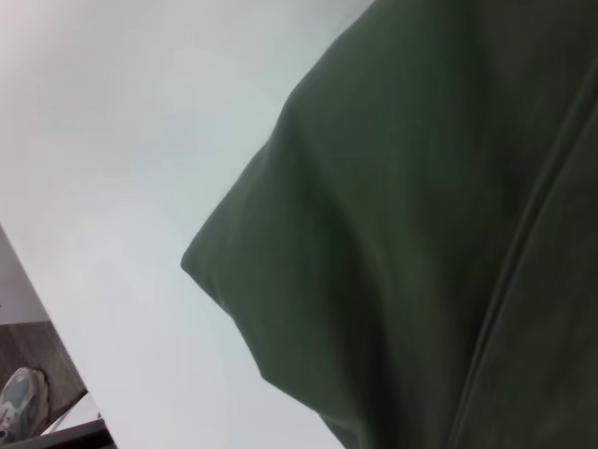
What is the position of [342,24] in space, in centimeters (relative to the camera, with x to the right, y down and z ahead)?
(1.6, -7.5, 24.2)

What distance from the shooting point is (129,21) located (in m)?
0.28

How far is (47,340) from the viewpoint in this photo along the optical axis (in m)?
1.54

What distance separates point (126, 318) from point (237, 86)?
0.10 metres

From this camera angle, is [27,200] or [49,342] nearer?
[27,200]

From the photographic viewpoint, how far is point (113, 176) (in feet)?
0.91

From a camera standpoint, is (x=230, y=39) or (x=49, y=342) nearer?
(x=230, y=39)

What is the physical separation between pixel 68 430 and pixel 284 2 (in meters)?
0.57

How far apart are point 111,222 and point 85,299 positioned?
0.04 m

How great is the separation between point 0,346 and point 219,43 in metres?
1.56

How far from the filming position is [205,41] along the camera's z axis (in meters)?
0.26

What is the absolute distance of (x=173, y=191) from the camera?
10.37 inches

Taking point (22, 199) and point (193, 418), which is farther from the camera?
point (22, 199)

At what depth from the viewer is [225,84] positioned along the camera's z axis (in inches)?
10.12

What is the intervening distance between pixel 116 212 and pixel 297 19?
109 mm

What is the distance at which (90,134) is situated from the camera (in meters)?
0.28

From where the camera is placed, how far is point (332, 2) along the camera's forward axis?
0.802ft

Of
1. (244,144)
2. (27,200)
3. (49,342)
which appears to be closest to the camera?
(244,144)

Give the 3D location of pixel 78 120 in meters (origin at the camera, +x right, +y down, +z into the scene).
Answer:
(-0.097, -0.046, 0.288)

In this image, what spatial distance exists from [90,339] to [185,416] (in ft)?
0.18

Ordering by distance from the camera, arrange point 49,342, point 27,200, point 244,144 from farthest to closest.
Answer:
1. point 49,342
2. point 27,200
3. point 244,144

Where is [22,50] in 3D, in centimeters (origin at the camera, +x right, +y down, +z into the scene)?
(-12.9, -8.1, 30.6)

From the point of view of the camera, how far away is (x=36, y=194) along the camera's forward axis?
0.968 feet
